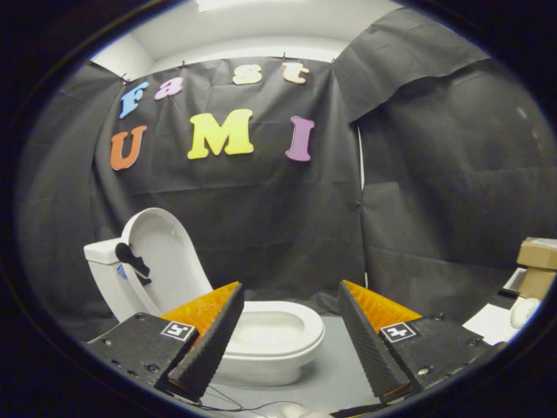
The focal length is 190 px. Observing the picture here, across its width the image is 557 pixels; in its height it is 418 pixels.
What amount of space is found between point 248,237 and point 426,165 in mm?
1010

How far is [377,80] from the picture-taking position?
0.623m

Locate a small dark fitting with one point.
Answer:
[131, 261]

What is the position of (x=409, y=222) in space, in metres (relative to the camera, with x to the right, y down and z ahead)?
(0.556, 0.063, 0.656)

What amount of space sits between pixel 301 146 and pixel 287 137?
0.332ft

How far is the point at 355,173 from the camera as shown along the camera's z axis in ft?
3.219

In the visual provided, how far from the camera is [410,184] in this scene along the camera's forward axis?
2.105 ft

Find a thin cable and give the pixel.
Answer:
(243,407)

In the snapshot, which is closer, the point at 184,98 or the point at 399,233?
the point at 399,233

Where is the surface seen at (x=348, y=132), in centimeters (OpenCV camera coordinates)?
(40.7, -52.8, 97.5)

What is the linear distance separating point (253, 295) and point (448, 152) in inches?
54.92

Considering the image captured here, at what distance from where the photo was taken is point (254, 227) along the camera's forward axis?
109.0 centimetres

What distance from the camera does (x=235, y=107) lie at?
973 millimetres

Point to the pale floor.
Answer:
(333, 371)

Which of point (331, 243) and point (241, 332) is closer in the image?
point (241, 332)

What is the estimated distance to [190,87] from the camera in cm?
90.7

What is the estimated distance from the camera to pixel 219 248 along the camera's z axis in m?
1.079

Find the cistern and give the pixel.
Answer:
(105, 273)

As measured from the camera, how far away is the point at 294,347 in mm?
353

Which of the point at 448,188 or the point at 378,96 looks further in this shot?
the point at 378,96

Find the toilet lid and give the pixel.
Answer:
(165, 256)

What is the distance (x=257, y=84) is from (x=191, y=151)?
671 mm
